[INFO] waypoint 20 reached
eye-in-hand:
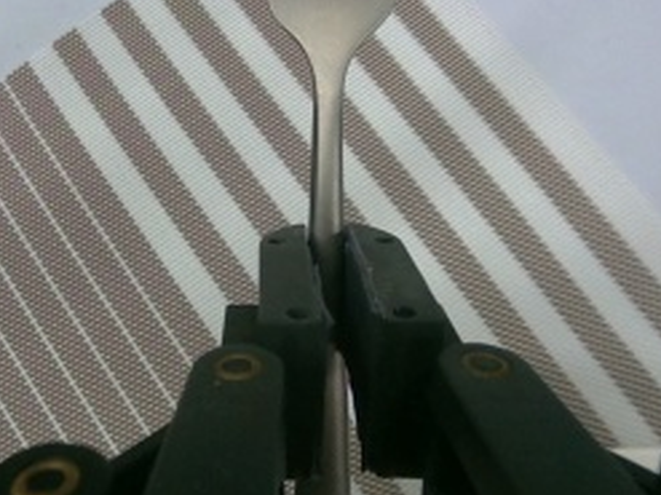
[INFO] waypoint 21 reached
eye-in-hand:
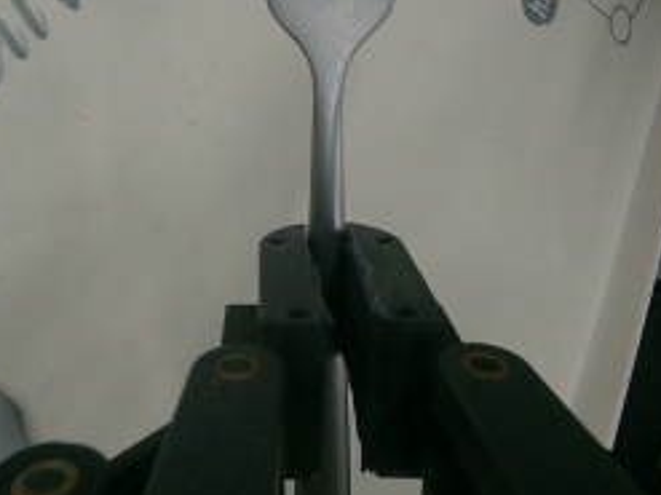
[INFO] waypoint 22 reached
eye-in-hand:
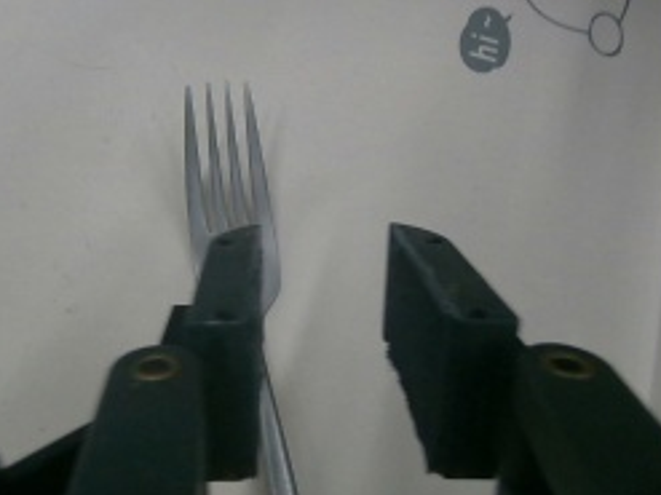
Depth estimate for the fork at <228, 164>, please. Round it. 7 inches
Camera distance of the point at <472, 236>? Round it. 7 inches
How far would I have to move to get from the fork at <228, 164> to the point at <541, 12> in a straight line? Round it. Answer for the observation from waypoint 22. 5 inches
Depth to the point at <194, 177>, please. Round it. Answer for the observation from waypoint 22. 7 inches
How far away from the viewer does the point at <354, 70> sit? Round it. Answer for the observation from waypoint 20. 9 inches
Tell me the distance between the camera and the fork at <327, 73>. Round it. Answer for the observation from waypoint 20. 4 inches
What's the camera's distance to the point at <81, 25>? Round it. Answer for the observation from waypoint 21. 6 inches
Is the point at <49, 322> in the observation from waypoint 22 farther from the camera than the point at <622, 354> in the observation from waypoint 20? no
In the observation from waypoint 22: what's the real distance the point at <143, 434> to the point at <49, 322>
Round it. 4 inches
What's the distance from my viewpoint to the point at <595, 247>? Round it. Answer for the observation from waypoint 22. 8 inches
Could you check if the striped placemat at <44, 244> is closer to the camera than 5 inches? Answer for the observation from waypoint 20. no
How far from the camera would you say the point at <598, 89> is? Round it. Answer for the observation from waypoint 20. 9 inches
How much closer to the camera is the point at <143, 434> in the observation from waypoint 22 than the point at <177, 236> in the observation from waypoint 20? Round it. 6 inches
